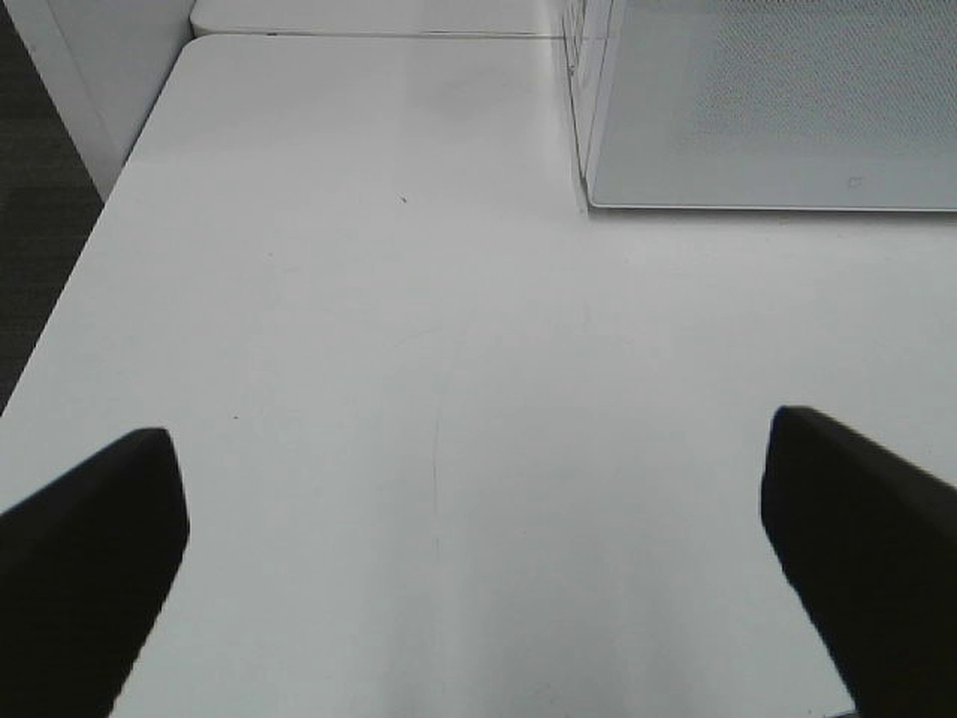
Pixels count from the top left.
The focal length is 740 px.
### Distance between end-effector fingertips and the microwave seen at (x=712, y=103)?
39.4 centimeters

